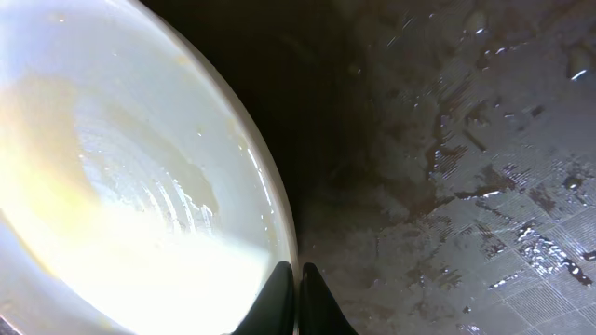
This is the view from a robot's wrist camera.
> Say the depth of the spot at pixel (x=142, y=87). I need it in millimetres. Use a full sentence.
The distance between the camera and the spot at pixel (x=142, y=87) comes out to 99 mm.
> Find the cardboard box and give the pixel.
I don't see a cardboard box.
> Give a pixel on a plate, and its distance along the optical axis in millimetres.
(x=122, y=186), 121 mm
